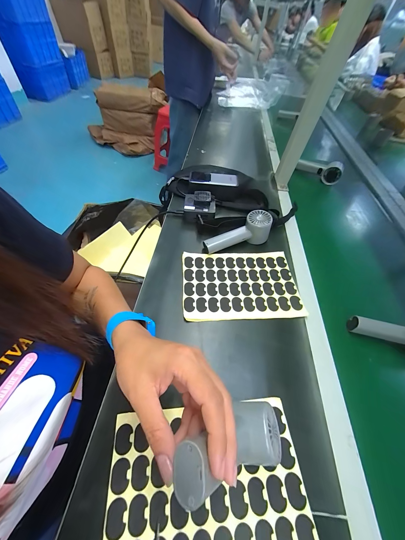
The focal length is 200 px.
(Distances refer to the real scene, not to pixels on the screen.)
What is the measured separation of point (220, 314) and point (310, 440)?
0.203 m

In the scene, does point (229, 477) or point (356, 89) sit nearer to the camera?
point (229, 477)

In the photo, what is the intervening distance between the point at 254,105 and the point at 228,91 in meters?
0.246

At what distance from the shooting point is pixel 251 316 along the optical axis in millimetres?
354

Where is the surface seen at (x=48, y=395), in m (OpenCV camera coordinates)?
(-0.144, 0.117, 0.186)

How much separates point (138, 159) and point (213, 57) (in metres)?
1.506

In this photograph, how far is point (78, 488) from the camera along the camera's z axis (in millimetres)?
221

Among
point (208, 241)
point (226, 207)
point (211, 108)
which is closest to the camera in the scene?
point (208, 241)

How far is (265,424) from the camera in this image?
21.4cm

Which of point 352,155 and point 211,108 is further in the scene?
point 211,108

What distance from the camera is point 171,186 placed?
1.848ft

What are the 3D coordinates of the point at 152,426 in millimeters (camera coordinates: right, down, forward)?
(-37, 117, 148)

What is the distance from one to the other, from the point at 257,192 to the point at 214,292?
1.017ft

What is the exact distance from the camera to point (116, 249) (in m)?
0.848

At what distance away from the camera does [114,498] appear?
219 mm

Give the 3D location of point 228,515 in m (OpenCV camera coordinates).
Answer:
(0.028, 0.265, 0.215)

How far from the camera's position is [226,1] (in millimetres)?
1707

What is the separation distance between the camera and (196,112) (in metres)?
1.012

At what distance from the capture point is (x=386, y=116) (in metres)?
1.082

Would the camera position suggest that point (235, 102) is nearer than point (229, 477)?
No

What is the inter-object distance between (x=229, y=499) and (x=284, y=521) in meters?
0.060

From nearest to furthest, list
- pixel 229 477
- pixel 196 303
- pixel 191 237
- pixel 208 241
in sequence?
pixel 229 477, pixel 196 303, pixel 208 241, pixel 191 237

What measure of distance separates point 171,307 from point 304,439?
0.263 metres
